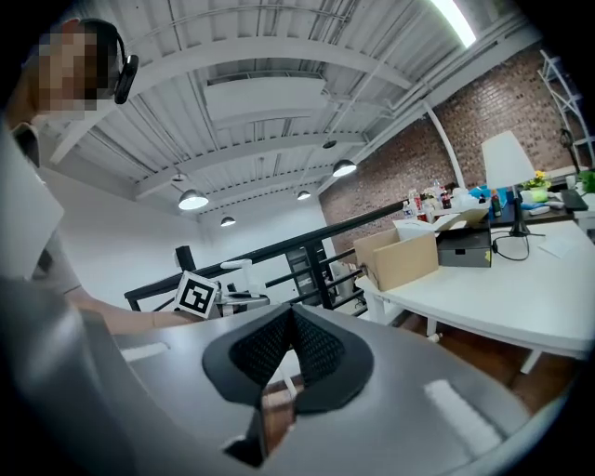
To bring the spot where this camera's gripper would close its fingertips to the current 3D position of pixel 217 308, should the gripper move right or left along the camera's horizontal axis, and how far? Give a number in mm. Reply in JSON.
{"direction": "left", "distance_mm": 143}

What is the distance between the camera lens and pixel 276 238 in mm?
5600

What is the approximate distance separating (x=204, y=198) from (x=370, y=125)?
405.8 cm

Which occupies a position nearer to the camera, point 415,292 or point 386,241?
point 415,292

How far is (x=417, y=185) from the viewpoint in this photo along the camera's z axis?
7.622 ft

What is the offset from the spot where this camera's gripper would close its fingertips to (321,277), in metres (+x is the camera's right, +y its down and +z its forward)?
(0.191, 0.249, 0.836)

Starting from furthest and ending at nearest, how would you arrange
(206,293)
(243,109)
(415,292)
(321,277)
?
(243,109) > (321,277) > (415,292) > (206,293)

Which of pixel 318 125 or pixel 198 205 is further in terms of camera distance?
pixel 318 125

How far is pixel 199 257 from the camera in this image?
4.404 meters

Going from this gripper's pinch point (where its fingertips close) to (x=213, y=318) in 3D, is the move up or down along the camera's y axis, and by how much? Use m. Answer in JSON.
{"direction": "down", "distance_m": 0.109}

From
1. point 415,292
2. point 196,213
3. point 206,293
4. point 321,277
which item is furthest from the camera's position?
point 196,213

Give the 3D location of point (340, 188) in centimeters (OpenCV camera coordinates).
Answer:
(168.0, -168.1, 485.9)

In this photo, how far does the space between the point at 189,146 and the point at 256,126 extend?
48.83 inches

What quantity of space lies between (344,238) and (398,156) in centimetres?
368.6

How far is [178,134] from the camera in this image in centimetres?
152.4

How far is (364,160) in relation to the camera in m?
3.435

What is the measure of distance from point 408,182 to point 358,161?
1.641 meters

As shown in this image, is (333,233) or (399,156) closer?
(333,233)

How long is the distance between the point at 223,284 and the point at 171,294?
276.2 centimetres

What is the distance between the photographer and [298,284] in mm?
6408

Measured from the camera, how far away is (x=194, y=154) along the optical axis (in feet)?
7.022

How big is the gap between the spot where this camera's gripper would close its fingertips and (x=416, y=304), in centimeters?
37.3

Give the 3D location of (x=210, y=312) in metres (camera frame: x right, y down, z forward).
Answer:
(-0.159, 0.149, 0.222)

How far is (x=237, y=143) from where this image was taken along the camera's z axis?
93.18 inches

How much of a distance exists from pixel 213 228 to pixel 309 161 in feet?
14.061

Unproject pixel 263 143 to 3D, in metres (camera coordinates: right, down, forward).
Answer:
(-0.619, -1.800, 2.476)

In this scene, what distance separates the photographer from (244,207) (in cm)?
541.2
